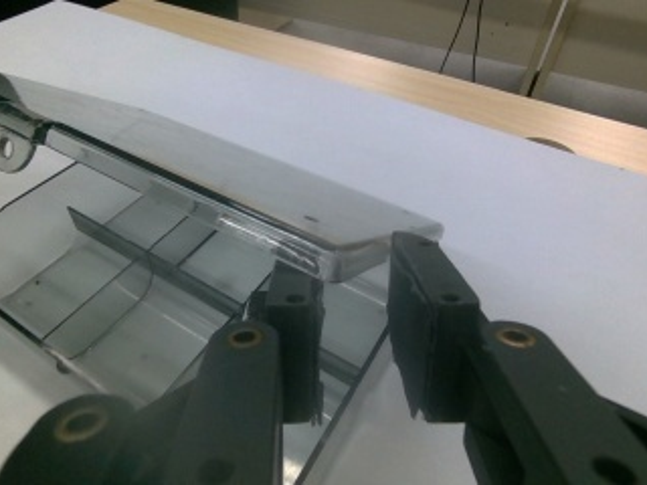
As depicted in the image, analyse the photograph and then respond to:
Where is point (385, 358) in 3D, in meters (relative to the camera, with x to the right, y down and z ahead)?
(0.028, 0.052, 0.198)

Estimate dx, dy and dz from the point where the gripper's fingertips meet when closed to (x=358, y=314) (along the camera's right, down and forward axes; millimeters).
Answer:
(10, 28, 102)

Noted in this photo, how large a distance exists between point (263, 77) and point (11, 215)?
235mm

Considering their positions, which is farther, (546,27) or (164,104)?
(546,27)

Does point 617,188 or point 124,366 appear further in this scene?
point 617,188

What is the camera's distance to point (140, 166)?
0.324 feet

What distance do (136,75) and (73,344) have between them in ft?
0.870

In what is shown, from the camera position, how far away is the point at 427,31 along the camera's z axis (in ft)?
4.501

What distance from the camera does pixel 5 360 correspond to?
0.642ft

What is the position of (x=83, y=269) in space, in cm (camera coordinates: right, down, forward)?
(-12.7, 1.4, 23.1)

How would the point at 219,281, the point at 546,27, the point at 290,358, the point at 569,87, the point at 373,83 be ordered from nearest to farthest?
the point at 290,358 → the point at 219,281 → the point at 373,83 → the point at 546,27 → the point at 569,87

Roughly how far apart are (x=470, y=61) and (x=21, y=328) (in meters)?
1.469

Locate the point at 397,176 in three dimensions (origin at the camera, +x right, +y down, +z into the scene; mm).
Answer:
(48, -43, 287)

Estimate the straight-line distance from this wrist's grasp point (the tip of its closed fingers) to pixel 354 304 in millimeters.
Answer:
108

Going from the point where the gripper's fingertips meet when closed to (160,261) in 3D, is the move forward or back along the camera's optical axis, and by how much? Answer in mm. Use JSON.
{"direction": "forward", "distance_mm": 98}

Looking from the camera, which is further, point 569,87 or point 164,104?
point 569,87

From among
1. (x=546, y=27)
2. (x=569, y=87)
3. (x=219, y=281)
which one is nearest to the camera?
(x=219, y=281)

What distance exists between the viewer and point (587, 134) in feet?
1.192

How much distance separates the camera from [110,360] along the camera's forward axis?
19.5 cm

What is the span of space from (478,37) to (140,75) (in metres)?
1.237

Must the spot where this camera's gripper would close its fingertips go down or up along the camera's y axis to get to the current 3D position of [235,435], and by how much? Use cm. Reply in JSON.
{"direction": "down", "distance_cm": 1.6}

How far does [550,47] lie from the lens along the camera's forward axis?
127.0 centimetres

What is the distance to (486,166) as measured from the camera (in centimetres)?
29.6

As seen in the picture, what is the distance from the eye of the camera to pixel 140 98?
0.351 metres

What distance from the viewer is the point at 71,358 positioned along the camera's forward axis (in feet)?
0.637

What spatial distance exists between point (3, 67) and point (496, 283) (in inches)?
17.57

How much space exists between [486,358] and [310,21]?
5.405 ft
